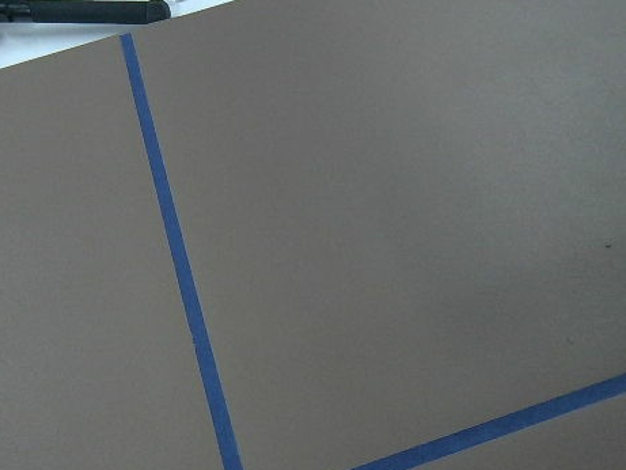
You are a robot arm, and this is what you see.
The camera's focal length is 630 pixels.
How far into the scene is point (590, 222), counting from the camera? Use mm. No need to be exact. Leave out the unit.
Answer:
409
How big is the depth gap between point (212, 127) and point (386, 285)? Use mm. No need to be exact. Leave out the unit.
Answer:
79
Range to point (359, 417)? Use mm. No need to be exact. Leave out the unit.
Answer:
354
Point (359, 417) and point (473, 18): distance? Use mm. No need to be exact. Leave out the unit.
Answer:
333
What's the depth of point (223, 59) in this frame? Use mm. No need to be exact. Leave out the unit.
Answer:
510
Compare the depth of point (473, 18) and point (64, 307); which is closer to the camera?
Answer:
point (64, 307)
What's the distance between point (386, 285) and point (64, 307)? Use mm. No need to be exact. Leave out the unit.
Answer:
208
